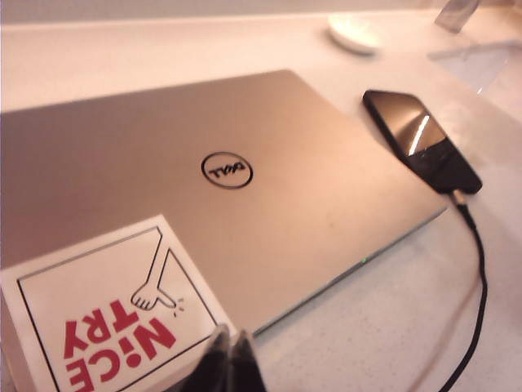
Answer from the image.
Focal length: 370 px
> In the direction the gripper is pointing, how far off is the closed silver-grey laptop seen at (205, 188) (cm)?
17.1
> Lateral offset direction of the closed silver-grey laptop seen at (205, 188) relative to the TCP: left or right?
left
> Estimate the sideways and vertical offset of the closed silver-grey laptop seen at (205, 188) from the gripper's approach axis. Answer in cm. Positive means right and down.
(-3.8, 4.4)
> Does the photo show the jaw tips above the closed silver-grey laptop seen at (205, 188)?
no
